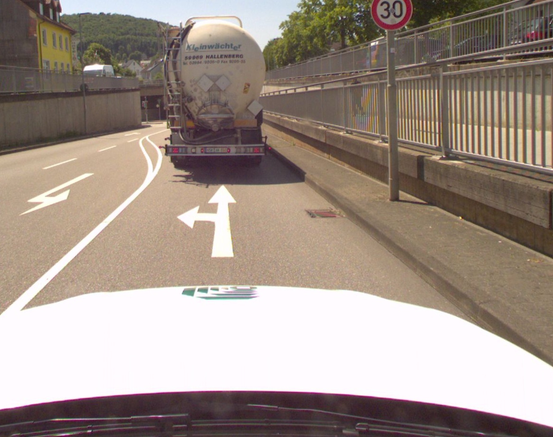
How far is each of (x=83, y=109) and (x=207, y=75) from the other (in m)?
23.8

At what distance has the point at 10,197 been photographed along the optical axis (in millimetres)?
8181

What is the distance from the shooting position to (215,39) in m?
9.98

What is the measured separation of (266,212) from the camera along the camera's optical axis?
278 inches

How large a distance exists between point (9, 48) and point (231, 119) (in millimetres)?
40395

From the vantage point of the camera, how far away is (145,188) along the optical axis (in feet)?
30.2

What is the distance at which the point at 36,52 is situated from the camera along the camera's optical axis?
4018 cm

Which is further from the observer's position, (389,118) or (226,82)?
(226,82)

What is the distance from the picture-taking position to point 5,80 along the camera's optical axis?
1872cm

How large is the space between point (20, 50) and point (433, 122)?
4523cm

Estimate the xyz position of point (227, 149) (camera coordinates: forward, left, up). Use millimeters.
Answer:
(10432, 1136, 1539)

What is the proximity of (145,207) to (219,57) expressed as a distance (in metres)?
4.37

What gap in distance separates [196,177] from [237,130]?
1.49 metres

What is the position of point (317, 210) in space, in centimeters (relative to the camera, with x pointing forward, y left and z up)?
(737, -60, 15)

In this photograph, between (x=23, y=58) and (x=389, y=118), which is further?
(x=23, y=58)

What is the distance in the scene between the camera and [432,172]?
6598 millimetres

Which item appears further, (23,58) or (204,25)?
(23,58)

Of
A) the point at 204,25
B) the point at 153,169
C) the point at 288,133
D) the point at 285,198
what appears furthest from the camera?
the point at 288,133

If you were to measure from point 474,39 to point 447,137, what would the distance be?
7135mm

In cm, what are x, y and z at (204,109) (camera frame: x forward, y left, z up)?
(1025, 165, 244)

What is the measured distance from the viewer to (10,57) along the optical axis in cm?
3993

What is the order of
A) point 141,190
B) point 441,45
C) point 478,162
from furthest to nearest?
point 441,45, point 141,190, point 478,162

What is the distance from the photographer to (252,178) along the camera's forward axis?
1069 centimetres
